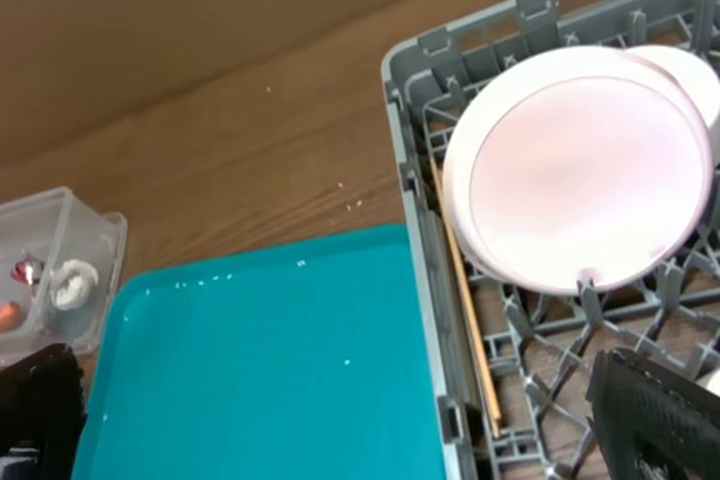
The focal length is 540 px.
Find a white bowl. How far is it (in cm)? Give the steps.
Pixel: (577, 172)
Edges: (444, 170), (712, 170)
Span in pixels = 712 - 444 = 268 px
True span ~ 17.3 cm
Depth = focal length * true span / span in pixels = 540 * 17.3 / 268 = 34.9 cm
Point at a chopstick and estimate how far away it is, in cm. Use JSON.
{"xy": [492, 404], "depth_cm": 41.3}
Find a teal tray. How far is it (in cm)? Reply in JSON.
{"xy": [262, 377], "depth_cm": 53.4}
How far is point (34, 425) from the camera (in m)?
0.080
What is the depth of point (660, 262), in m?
0.377
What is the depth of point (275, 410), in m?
0.511
